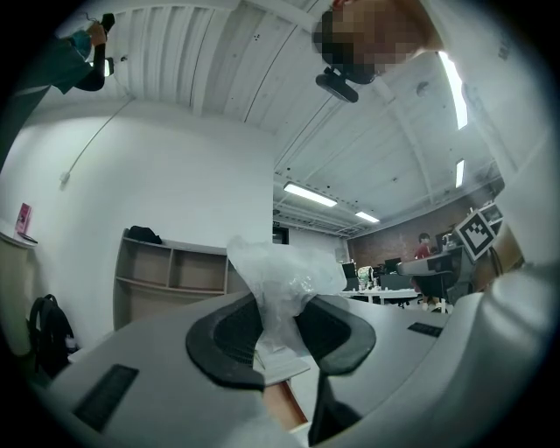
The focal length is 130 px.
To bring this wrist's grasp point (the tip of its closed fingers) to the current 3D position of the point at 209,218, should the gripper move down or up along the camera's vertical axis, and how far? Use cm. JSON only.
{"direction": "up", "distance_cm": 9.1}

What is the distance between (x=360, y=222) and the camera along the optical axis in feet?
14.257

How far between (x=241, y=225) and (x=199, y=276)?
450mm

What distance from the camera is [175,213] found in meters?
0.749

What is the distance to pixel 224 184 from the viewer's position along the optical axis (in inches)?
39.51

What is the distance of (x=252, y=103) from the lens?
121.4 cm

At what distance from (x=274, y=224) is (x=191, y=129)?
2.747m

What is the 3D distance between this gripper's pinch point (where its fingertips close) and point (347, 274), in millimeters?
2757

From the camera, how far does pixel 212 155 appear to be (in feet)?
3.373

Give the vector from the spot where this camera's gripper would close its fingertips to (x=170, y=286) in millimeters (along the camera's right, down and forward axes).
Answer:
(-580, 278, 428)

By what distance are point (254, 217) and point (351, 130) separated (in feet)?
5.861

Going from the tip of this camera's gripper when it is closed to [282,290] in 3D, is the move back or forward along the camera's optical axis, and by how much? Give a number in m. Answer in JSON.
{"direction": "back", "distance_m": 0.025}

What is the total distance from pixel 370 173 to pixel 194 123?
2928 millimetres

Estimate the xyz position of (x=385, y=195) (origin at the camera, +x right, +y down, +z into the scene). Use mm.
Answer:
(2759, -731, 2845)

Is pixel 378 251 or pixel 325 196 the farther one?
pixel 378 251

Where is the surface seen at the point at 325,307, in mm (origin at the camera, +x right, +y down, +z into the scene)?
(28, 50, 68)

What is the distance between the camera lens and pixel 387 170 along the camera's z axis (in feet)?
6.751

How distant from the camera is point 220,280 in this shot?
776 mm

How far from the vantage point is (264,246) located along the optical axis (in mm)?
103

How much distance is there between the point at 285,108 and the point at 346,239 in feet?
17.830

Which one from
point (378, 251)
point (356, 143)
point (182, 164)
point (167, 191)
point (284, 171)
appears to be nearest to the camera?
point (167, 191)

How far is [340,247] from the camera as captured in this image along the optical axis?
5.185 meters

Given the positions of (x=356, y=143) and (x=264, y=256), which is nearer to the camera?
(x=264, y=256)

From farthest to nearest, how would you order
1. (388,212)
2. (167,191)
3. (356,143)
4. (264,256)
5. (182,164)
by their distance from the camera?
(388,212)
(356,143)
(182,164)
(167,191)
(264,256)

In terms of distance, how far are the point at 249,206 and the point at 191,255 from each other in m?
0.567

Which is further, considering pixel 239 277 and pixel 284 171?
pixel 284 171

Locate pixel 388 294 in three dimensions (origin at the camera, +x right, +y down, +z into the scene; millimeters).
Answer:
(1654, 1078, 1522)
